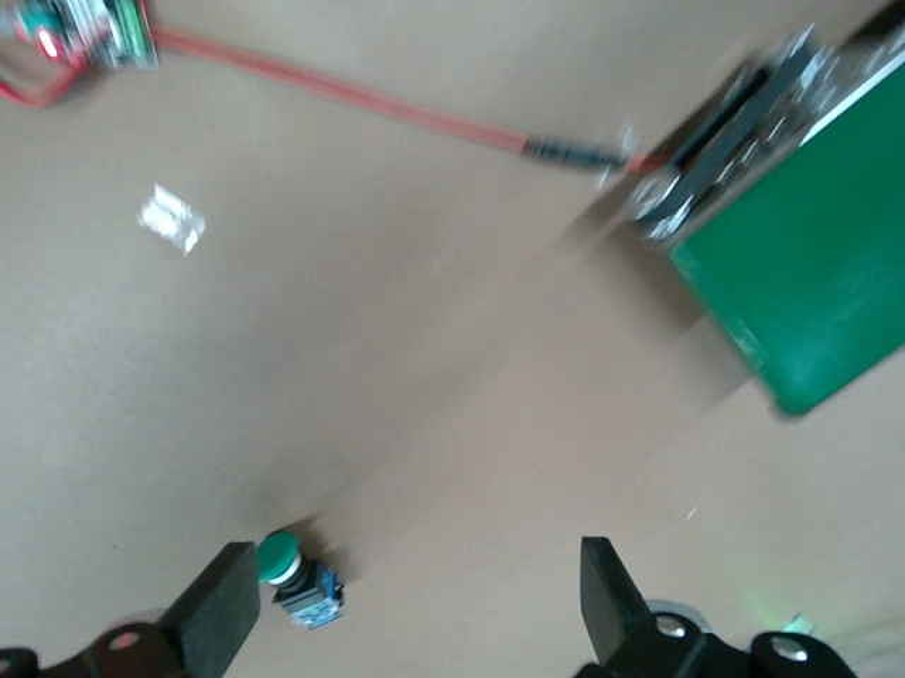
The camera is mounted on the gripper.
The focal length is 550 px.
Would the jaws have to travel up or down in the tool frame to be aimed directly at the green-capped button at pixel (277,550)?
To aim directly at the green-capped button at pixel (277,550), the end effector must shift, in its own frame, down.
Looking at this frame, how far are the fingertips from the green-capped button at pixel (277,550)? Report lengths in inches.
Around 10.8 inches to the green-capped button at pixel (277,550).
